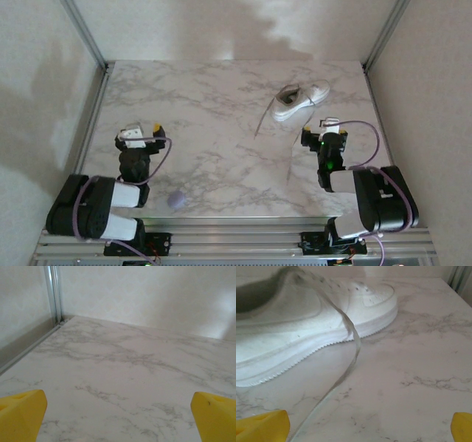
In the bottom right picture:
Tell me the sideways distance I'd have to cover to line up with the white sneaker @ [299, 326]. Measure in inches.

Left: 3.2 in.

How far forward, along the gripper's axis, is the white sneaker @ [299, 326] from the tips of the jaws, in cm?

Approximately 11.1 cm.

